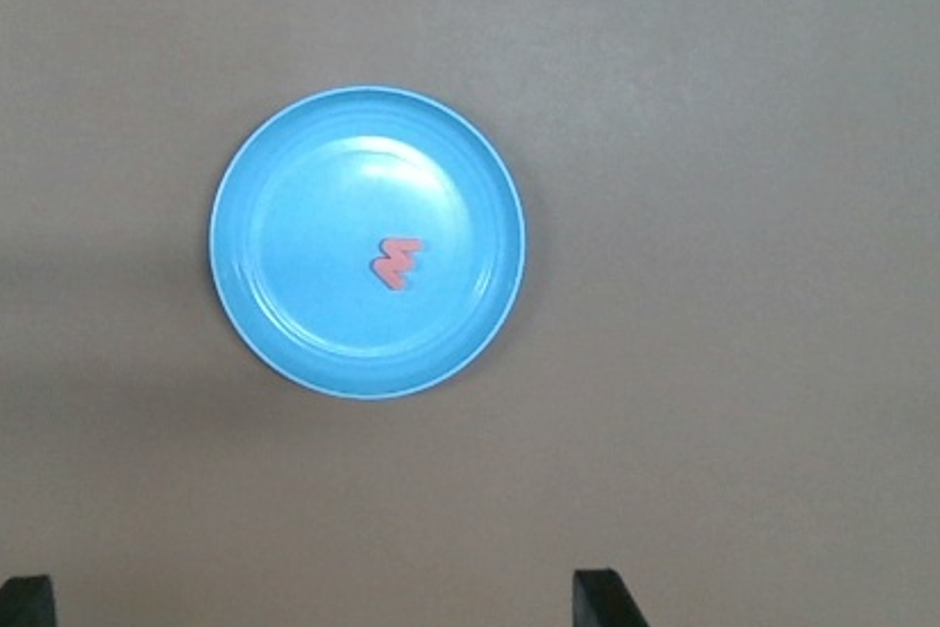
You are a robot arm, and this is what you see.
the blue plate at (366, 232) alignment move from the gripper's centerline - 0.9 centimeters to the right / 3.3 centimeters up
